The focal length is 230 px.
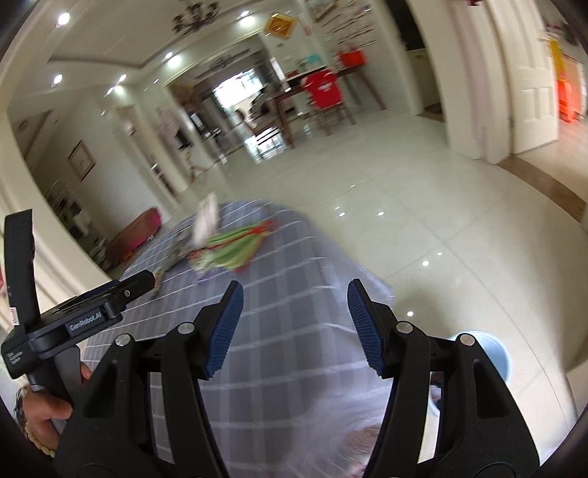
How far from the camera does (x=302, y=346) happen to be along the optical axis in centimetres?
16.1

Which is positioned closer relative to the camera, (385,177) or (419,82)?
(385,177)

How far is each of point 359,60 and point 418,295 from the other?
2868mm

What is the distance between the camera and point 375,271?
3.178ft

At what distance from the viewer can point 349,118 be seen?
271.3 cm

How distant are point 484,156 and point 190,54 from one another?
4.606m

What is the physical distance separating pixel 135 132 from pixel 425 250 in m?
4.393

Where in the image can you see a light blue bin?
[495, 353]

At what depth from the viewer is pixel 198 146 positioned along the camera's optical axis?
391.6 cm

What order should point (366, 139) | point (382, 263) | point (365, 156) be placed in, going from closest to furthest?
point (382, 263) < point (365, 156) < point (366, 139)

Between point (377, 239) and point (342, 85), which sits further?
point (342, 85)

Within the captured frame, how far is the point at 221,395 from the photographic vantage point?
14.5cm

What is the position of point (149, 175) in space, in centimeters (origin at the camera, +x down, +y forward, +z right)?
(-74.6, 275.1, -212.1)

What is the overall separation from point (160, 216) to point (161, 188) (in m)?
0.452

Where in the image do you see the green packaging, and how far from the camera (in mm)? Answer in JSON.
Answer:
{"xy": [235, 246], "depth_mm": 269}

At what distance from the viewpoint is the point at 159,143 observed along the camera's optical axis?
10.888 feet

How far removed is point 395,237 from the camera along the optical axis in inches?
41.52

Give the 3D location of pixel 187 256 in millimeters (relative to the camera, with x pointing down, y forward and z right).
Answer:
(47, 325, -169)

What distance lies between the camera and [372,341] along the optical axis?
7.5 centimetres
